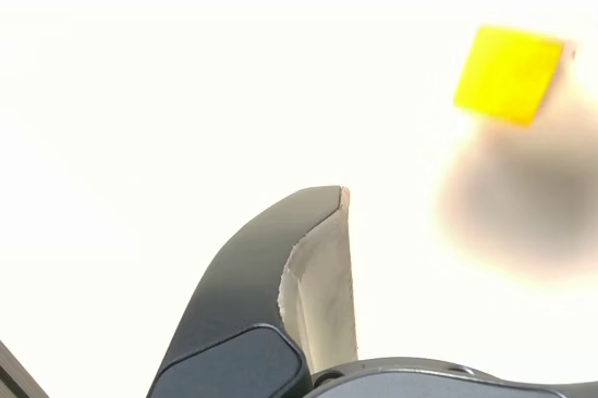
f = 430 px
- the small matte yellow cube, width
Give it in mm. Number only.
= 44
- What depth would a depth sensor at the camera report for the small matte yellow cube in mm? Number only.
= 224
